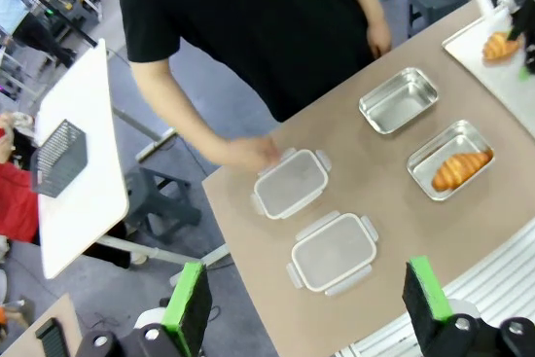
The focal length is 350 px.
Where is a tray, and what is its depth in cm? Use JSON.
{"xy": [400, 99], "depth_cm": 89.6}
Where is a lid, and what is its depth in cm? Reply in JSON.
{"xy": [339, 248], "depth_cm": 81.0}
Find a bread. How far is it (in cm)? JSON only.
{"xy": [458, 167], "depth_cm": 73.5}
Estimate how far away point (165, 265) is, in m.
2.04
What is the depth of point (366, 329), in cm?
72.3
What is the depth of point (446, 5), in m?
1.50
